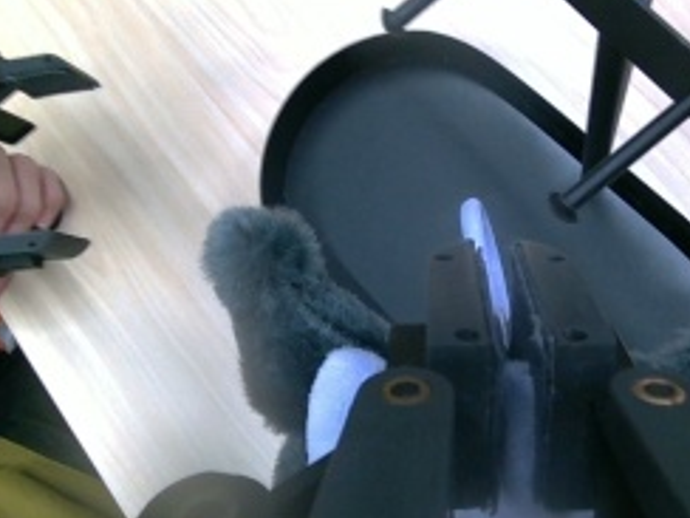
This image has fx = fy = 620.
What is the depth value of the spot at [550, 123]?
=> Depth: 308 millimeters.
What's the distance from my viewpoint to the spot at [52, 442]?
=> Approximately 495 millimeters.
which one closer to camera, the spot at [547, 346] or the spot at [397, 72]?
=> The spot at [547, 346] is closer.
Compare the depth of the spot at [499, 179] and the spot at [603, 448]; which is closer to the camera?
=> The spot at [603, 448] is closer to the camera.
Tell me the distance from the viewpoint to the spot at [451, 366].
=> I'd say 78 millimeters.
